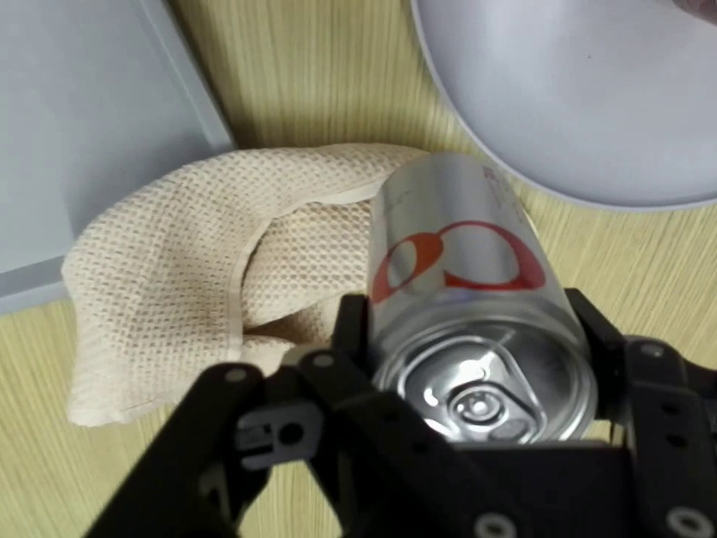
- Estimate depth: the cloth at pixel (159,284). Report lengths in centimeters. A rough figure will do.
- ~28 cm
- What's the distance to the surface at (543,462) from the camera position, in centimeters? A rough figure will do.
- ~9 cm
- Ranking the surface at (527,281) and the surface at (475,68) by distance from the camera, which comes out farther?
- the surface at (475,68)
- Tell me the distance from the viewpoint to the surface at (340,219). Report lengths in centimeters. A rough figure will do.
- ~29 cm
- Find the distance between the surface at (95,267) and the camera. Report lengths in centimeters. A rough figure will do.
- ~27 cm
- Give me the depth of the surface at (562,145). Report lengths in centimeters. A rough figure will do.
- ~28 cm
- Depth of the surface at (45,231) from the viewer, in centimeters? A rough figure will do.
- ~32 cm
